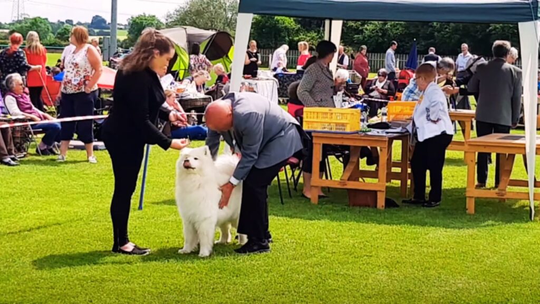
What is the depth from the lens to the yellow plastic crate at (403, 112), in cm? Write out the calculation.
Opposite edges: (387, 111), (413, 111)
Actual size across the line of sight: about 34.9 cm
Size in pixels = 413 - 387 = 26 px
Focal length: about 790 px
Depth = focal length * actual size / size in pixels = 790 * 34.9 / 26 = 1060.4 cm
